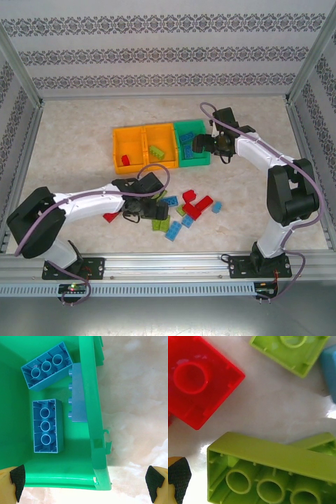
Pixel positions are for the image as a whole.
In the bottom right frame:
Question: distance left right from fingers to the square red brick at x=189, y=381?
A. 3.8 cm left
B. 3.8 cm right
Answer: A.

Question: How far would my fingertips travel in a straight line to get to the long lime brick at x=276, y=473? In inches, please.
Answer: 0.3 in

